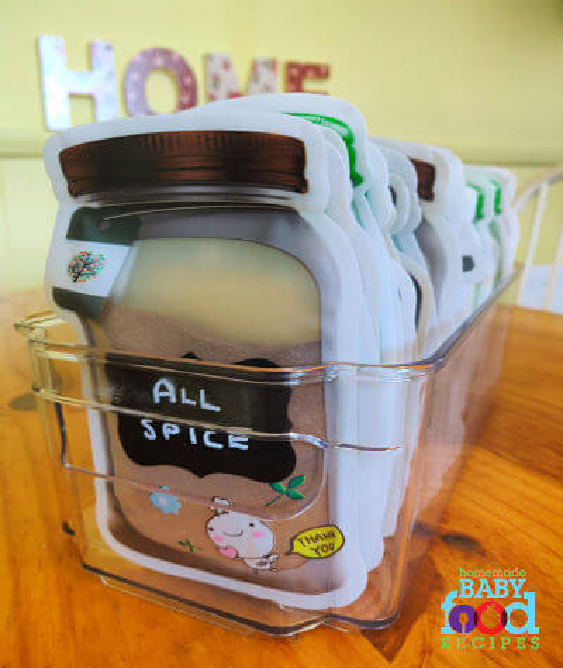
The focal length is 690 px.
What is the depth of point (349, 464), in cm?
28.8
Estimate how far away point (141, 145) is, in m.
0.27
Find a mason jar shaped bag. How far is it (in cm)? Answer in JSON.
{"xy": [220, 303], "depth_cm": 28.8}
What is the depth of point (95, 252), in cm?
30.1
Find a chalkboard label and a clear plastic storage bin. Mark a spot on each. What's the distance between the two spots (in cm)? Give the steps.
Chalkboard label: pixel (204, 410), depth ≈ 28.9 cm
Clear plastic storage bin: pixel (262, 471), depth ≈ 29.0 cm
Gap across the image ≈ 3.5 cm
Depth gap = 29.0 − 28.9 = 0.1 cm
Total distance = √(gap across the image² + depth gap²) = √(3.5² + 0.1²) = 3.5 cm
